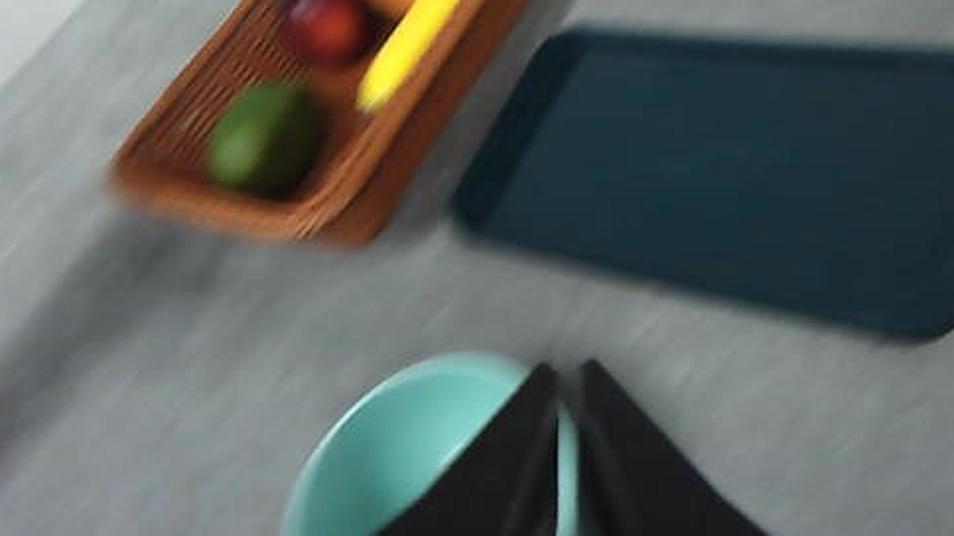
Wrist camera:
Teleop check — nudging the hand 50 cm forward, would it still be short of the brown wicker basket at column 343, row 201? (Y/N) N.
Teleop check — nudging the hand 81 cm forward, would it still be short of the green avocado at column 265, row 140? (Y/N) N.
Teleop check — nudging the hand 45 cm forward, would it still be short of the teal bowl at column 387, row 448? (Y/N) N.
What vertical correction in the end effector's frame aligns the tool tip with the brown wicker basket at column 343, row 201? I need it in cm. 10 cm down.
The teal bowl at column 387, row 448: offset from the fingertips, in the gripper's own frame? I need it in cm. 8 cm to the left, then 18 cm down, then 21 cm forward.
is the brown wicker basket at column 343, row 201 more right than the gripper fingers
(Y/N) N.
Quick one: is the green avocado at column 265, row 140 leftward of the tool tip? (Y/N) Y.
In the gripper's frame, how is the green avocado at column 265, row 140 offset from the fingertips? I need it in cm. 17 cm to the left, then 10 cm down, then 39 cm forward.
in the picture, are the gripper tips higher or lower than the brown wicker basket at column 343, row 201 Lower.
